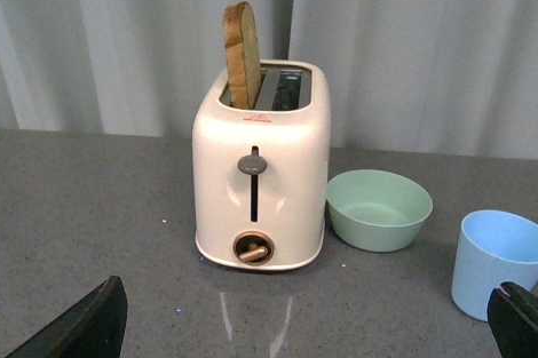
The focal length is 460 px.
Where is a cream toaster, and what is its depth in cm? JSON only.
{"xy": [259, 158], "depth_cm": 37.1}
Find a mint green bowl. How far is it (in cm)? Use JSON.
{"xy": [379, 207], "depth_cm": 57.4}
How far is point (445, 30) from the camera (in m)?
0.630
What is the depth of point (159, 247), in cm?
50.3
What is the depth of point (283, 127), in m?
0.384
